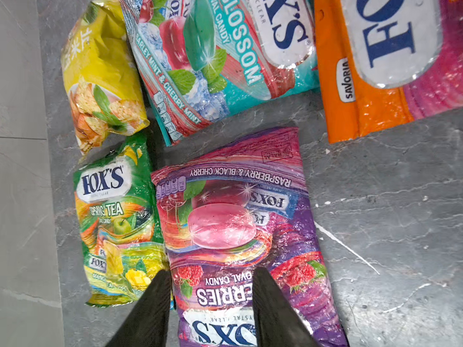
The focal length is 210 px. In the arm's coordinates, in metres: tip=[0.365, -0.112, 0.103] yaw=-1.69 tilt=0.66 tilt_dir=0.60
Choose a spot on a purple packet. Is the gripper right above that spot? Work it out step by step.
Purple packet: at (233, 199)
Going straight down, the gripper lands at: (252, 239)
Offset right in the picture: about -0.014 m
Offset up in the picture: about 0.026 m
Picture right, in the arm's axes = (cos(yaw), sin(yaw)) = (cos(-1.69), sin(-1.69)) = (-0.119, -0.993)
Picture up, in the arm's axes = (-sin(yaw), cos(yaw)) = (0.993, -0.119)
Move = offset right * picture right + offset up * picture up = -0.014 * (-0.119, -0.993) + 0.026 * (0.993, -0.119) = (0.027, 0.011) m
Goal = tip + move = (0.365, -0.112) + (0.027, 0.011) = (0.392, -0.101) m
Distance to move = sqrt(0.027^2 + 0.011^2) = 0.029 m
Lined up (within 0.02 m)? 0.029 >= 0.02, so no
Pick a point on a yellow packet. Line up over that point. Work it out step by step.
Yellow packet: at (99, 69)
Going straight down, the gripper lands at: (252, 239)
Offset right in the picture: about -0.126 m
Offset up in the picture: about 0.127 m
Picture right, in the arm's axes = (cos(yaw), sin(yaw)) = (cos(-1.69), sin(-1.69)) = (-0.119, -0.993)
Picture up, in the arm's axes = (-sin(yaw), cos(yaw)) = (0.993, -0.119)
Move = offset right * picture right + offset up * picture up = -0.126 * (-0.119, -0.993) + 0.127 * (0.993, -0.119) = (0.141, 0.110) m
Goal = tip + move = (0.365, -0.112) + (0.141, 0.110) = (0.506, -0.002) m
Distance to move = sqrt(0.141^2 + 0.110^2) = 0.179 m
Lined up already (within 0.02 m)? 0.179 >= 0.02, so no
